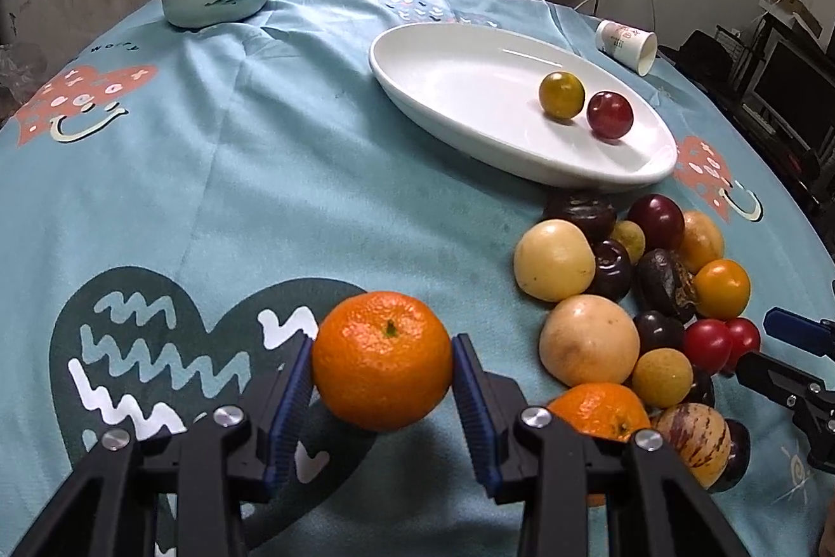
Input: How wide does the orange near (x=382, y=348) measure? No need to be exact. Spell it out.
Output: Four centimetres
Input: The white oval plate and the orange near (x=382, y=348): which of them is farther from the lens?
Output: The white oval plate
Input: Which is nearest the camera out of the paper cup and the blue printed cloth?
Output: The blue printed cloth
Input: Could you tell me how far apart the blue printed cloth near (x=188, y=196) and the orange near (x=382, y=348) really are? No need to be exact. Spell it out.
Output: Fifteen centimetres
